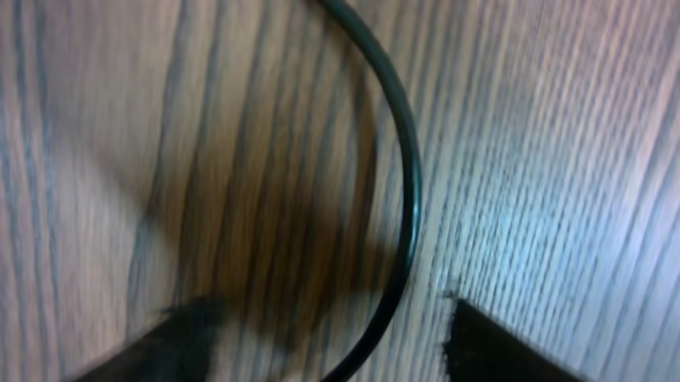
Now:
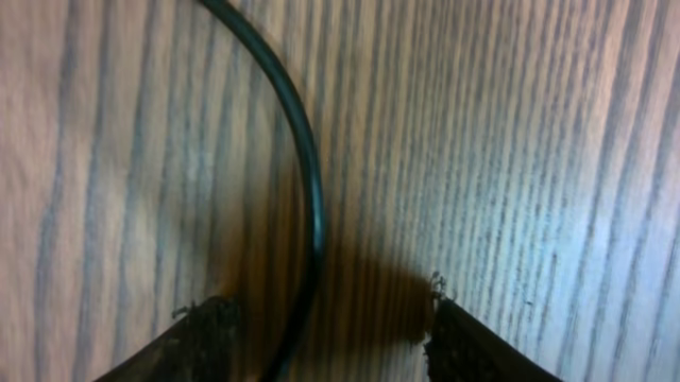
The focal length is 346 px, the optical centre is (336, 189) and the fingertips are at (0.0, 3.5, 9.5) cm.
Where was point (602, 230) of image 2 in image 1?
[636, 240]
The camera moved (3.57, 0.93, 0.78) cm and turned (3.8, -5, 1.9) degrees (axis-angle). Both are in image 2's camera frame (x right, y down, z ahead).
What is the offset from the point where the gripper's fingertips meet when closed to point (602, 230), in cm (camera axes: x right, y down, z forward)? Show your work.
In image 1: (636, 240)
Lens distortion: small
With the camera's turn undone = (636, 240) rotated by (-3.8, 5, -1.9) degrees = (700, 258)
Shift in x = 700 - 602 = 98 px
Pixels from centre = 700 - 336 = 364 px
Depth = (focal length * move right - pixels from centre * move ahead) / shift = (346 * 3.57 - 364 * 0.78) / 98 = (1235.22 - 283.92) / 98 = 951.3 / 98 = 9.7 cm
Right of the camera = (x - centre x) * depth / focal length = (602 - 336) * 9.7 / 346 = 7.5 cm
Down from the camera = (y - centre y) * depth / focal length = (230 - 189) * 9.7 / 346 = 1.1 cm
Offset = (right, down, depth) - fingertips = (7.5, 1.1, 9.7) - (0.0, 3.5, 9.5) = (7.5, -2.4, 0.2) cm
Between the fingers? no
